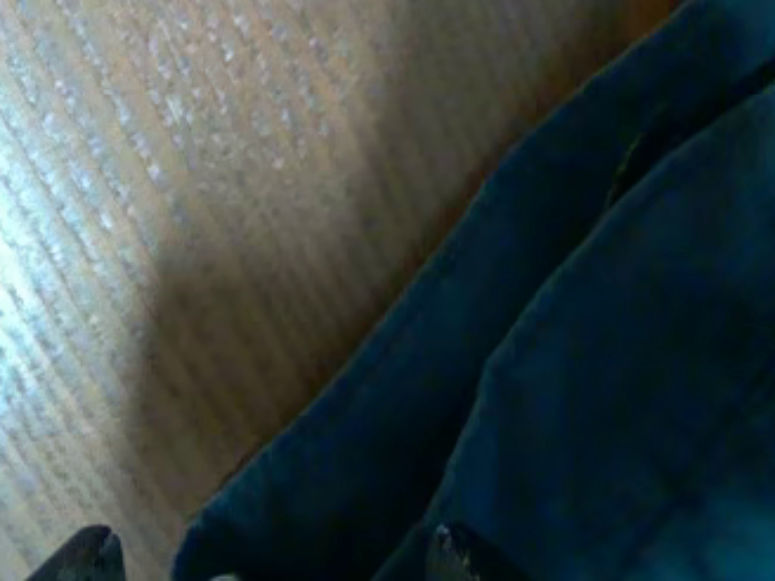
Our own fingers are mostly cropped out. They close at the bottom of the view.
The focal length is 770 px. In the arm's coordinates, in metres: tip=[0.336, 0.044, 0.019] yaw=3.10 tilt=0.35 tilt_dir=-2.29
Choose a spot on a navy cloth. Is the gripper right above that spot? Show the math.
Navy cloth: pixel (684, 386)
Where the gripper would land: (230, 468)
Offset right in the image ≈ 0.071 m
Offset up in the image ≈ 0.014 m
Image right, in the arm's axes = (cos(yaw), sin(yaw)) = (cos(3.10), sin(3.10)) = (-0.999, 0.042)
Image up, in the arm's axes = (-sin(yaw), cos(yaw)) = (-0.042, -0.999)
Move = offset right * image right + offset up * image up = 0.071 * (-0.999, 0.042) + 0.014 * (-0.042, -0.999) = (-0.072, -0.011) m
Goal = tip + move = (0.336, 0.044) + (-0.072, -0.011) = (0.264, 0.033) m
Length of the move = sqrt((-0.072)^2 + (-0.011)^2) = 0.073 m
Lined up (within 0.02 m)? 0.073 >= 0.02, so no
